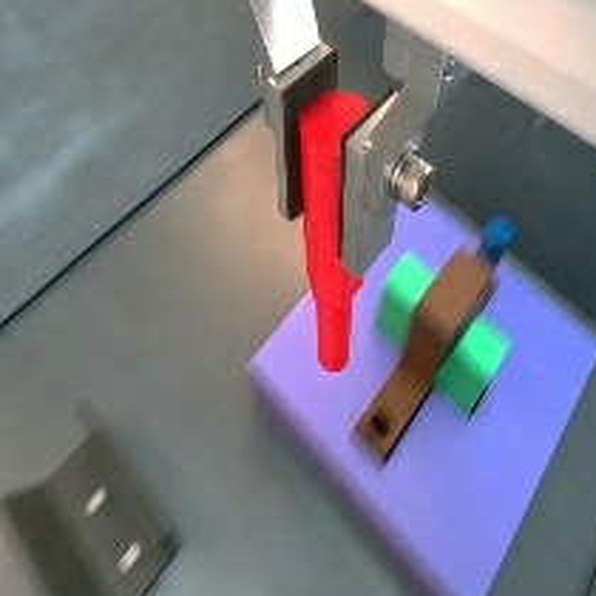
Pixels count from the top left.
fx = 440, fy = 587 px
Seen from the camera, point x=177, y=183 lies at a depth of 55.0 cm.
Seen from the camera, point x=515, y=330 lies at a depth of 40.2 cm.
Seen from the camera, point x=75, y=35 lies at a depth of 49.7 cm.
